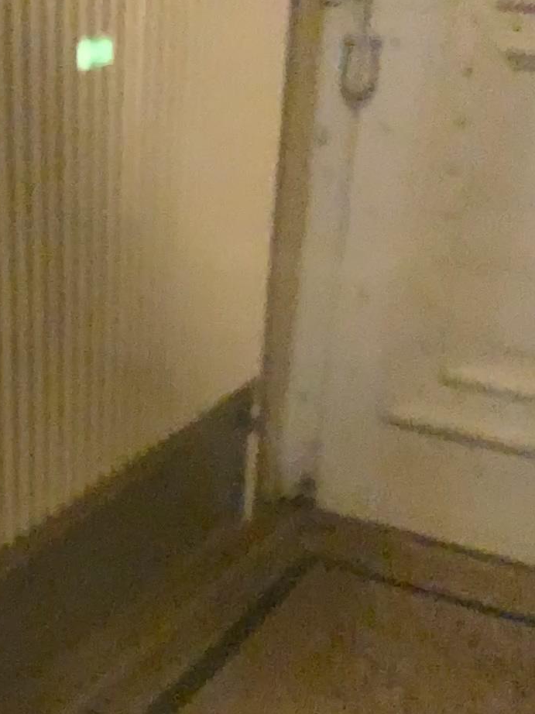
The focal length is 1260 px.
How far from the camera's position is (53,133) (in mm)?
2025

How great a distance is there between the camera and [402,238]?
3057 millimetres

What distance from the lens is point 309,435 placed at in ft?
10.6

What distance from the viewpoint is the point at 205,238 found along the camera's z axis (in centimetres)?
264

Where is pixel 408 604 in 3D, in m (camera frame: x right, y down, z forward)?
(0.32, 0.56, 2.87)

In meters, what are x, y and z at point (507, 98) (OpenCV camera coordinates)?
(0.52, -0.56, 2.89)

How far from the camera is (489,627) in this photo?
2.81m

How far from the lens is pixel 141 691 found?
2444 millimetres

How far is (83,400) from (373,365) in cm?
104

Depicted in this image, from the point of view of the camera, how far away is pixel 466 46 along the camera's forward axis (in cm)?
289

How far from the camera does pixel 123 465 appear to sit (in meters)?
2.54

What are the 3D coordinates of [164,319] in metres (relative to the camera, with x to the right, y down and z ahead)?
(-0.21, -0.07, 2.54)

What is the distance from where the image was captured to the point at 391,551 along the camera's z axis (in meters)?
3.06
